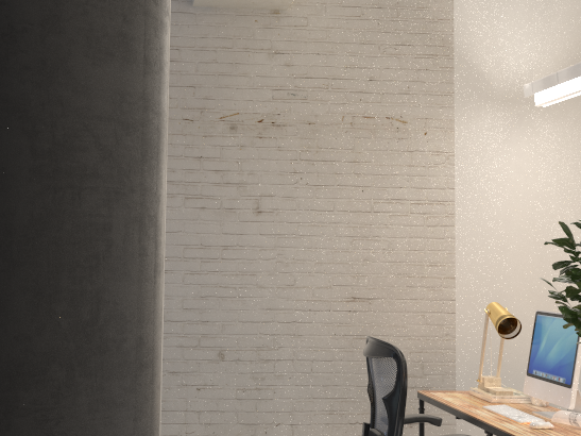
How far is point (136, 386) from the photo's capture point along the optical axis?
1298 millimetres

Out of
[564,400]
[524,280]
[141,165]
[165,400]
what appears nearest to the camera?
[141,165]

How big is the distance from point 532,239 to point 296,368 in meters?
1.69

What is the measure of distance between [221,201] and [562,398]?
227 cm

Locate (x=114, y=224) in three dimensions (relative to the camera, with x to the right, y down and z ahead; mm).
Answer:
(-237, 10, 1255)

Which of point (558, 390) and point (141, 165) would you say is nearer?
point (141, 165)

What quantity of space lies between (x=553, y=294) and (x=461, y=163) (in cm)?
237

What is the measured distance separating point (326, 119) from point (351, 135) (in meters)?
0.18

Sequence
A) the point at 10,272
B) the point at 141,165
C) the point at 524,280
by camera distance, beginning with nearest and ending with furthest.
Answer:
the point at 10,272 → the point at 141,165 → the point at 524,280

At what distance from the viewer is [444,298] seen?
235 inches

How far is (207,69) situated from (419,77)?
1.34 metres

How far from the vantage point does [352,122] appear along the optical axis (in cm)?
592

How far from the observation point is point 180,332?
5.67m

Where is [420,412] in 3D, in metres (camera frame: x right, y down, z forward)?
(0.70, 1.06, 5.35)

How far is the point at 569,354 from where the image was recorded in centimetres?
448

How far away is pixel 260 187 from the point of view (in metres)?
5.80

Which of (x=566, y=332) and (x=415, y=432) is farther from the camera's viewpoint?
(x=415, y=432)

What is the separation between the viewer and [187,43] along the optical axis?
18.8 ft

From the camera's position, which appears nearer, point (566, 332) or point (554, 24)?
point (566, 332)

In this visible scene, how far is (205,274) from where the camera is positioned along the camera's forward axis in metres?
5.71

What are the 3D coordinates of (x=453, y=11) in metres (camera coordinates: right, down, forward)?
(1.03, -1.32, 6.06)

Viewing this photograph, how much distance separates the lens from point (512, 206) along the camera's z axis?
20.0ft

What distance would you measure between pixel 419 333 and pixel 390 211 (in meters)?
0.77
